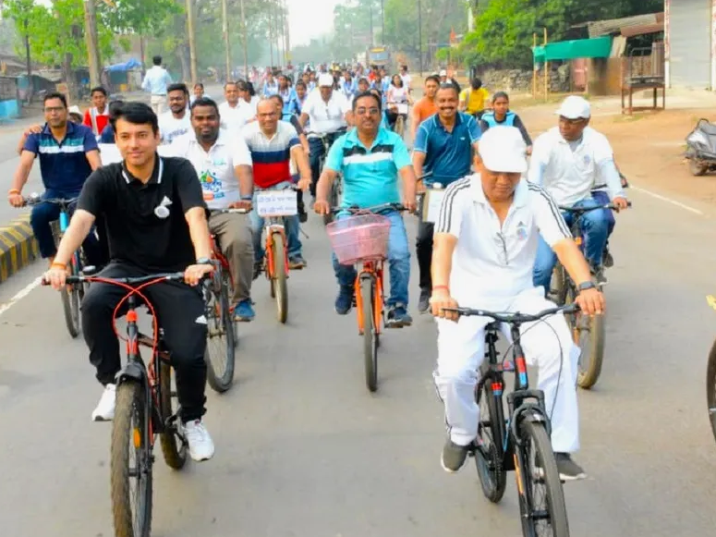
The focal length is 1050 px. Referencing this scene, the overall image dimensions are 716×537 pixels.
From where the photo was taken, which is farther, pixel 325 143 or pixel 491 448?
pixel 325 143

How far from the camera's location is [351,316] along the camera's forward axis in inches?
340

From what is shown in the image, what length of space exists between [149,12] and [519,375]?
5208 cm

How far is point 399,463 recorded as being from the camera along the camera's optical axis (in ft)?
17.3

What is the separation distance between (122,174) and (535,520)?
7.97ft

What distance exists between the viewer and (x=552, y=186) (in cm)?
741

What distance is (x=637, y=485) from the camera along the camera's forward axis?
4.89 metres

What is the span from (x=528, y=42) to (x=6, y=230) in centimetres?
3698

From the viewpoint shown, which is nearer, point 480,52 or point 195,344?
point 195,344

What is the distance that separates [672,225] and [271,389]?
7589 millimetres

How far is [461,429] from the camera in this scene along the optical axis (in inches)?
175

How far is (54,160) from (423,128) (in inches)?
118

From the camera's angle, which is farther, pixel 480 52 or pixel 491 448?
pixel 480 52

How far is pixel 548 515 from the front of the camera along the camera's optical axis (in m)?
3.66

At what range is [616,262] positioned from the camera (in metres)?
10.4

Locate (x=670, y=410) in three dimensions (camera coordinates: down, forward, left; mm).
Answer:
(809, 5969, -1775)

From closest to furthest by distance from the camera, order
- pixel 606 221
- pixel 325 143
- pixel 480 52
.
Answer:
1. pixel 606 221
2. pixel 325 143
3. pixel 480 52

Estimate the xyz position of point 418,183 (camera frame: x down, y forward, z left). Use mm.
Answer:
(-702, 8706, -504)

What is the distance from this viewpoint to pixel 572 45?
40.2 m

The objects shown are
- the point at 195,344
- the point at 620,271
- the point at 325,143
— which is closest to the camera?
the point at 195,344

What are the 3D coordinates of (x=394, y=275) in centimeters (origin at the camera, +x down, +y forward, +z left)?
(5, 724, -25)

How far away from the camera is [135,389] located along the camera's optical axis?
425 cm

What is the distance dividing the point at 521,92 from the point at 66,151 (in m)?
42.8
